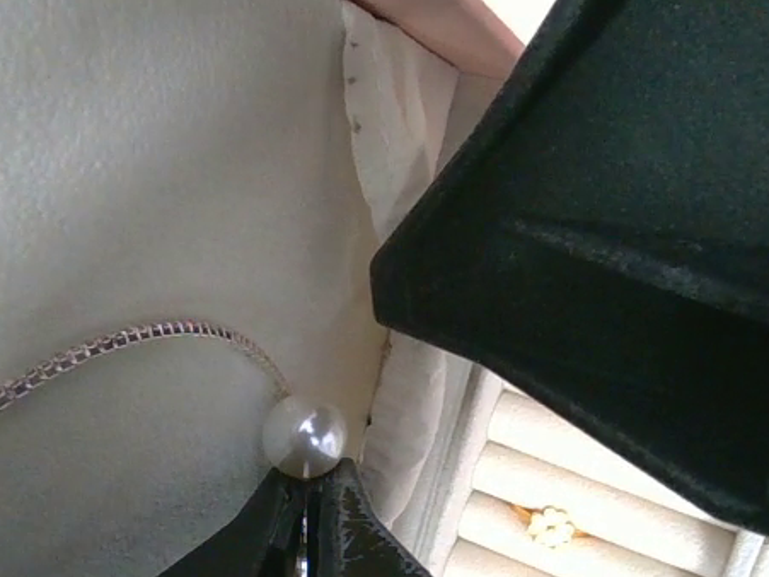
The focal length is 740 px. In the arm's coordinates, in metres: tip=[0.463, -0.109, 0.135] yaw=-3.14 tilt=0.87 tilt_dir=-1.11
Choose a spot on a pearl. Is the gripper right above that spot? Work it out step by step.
Pearl: pixel (304, 429)
Where the gripper would land: (379, 451)
Error right in the image ≈ 0.005 m (measured parallel to the ground, though from here the point appears left of the landing spot)
Error up in the image ≈ 0.013 m
Image right, in the arm's axes = (cos(yaw), sin(yaw)) = (cos(-3.14), sin(-3.14)) = (-1.000, -0.002)
Image up, in the arm's axes = (-sin(yaw), cos(yaw)) = (0.002, -1.000)
Move = error right × image right + error up × image up = 0.005 × (-1.000, -0.002) + 0.013 × (0.002, -1.000) = (-0.005, -0.013) m
Goal = tip + move = (0.463, -0.109) + (-0.005, -0.013) = (0.458, -0.122) m
Distance to move = √((-0.005)² + (-0.013)²) = 0.014 m
Lined up (within 0.02 m)? 0.014 < 0.02, so yes
